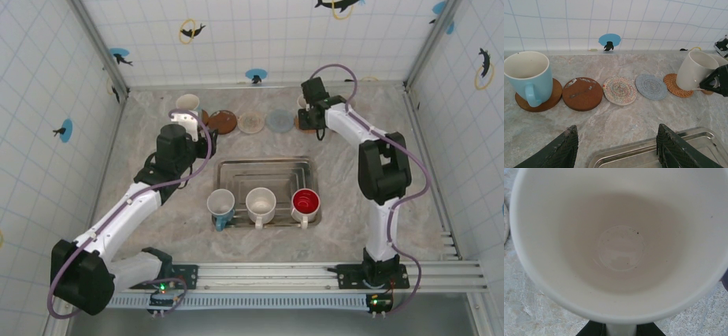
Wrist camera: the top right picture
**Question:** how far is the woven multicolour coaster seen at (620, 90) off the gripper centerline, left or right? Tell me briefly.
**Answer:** 1.1 cm right, roughly.

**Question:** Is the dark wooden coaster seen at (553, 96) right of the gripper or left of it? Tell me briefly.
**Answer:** The dark wooden coaster seen at (553, 96)? left.

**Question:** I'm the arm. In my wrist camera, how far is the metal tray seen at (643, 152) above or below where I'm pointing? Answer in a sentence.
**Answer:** Offset is 20.8 cm down.

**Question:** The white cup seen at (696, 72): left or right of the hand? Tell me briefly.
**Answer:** Right, as far as I can tell.

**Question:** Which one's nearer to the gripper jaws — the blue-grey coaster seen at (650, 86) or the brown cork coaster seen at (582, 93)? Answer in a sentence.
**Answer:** It's the brown cork coaster.

